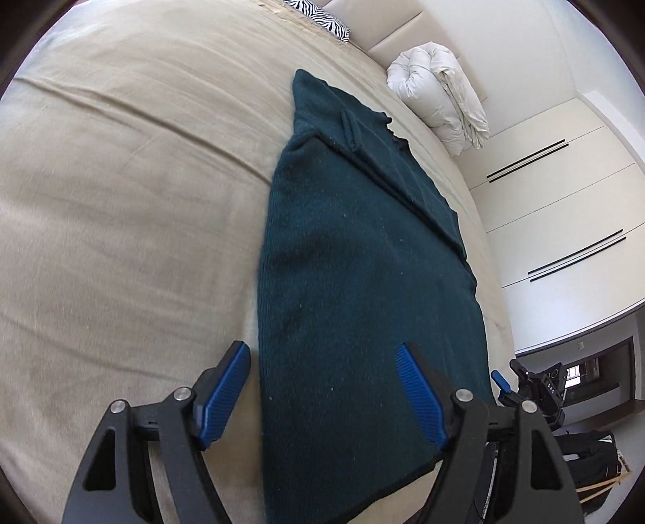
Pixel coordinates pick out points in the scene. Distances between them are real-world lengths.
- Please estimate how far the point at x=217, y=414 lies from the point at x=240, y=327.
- 6.1 centimetres
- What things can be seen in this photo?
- A bed with a beige sheet, a dark teal garment, a folded white duvet, a black-and-white patterned cushion, white cabinets with dark handles, and black gripper fingers with blue pads.
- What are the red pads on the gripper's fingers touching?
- The pads are blue, and they aren't gripping anything.
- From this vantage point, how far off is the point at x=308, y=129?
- 22.7 centimetres
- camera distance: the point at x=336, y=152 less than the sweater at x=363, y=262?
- no
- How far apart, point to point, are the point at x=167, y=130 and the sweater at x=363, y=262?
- 19.4 centimetres
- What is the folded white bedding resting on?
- It is resting on the bed, near the headboard.
